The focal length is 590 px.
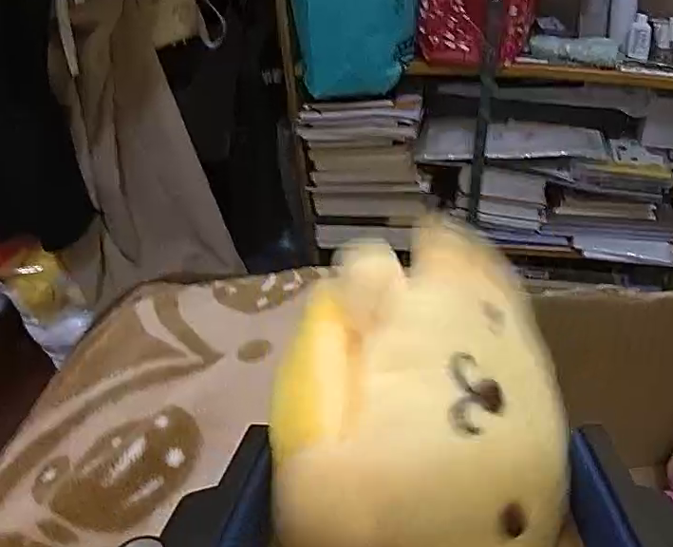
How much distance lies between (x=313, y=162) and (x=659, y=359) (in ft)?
2.605

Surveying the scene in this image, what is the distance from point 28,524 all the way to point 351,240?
80.4 centimetres

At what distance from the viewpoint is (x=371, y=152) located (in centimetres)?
92.6

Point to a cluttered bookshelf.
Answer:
(512, 48)

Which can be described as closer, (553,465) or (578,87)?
(553,465)

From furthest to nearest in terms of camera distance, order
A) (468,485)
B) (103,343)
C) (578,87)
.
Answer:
(578,87) → (103,343) → (468,485)

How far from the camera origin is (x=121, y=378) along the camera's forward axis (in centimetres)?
38.8

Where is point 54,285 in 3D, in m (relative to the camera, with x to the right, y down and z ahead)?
(-0.491, 0.018, 0.932)

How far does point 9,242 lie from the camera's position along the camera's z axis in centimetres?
85.7

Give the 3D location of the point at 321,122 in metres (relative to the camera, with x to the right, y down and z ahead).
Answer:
(-0.027, -0.237, 0.901)

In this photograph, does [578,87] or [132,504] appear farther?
[578,87]

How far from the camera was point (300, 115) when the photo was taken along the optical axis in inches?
35.66

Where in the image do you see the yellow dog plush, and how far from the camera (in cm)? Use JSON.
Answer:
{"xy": [426, 466], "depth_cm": 8.3}

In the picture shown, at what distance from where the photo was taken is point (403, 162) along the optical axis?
92.8 centimetres

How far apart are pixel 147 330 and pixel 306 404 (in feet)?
1.208

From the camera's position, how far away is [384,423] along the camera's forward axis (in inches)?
3.40

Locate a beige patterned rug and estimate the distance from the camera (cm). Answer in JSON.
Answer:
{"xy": [56, 485], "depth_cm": 30.8}

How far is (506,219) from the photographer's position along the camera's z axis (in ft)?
3.171

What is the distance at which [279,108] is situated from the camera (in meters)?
0.985

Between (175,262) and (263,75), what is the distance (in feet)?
1.186
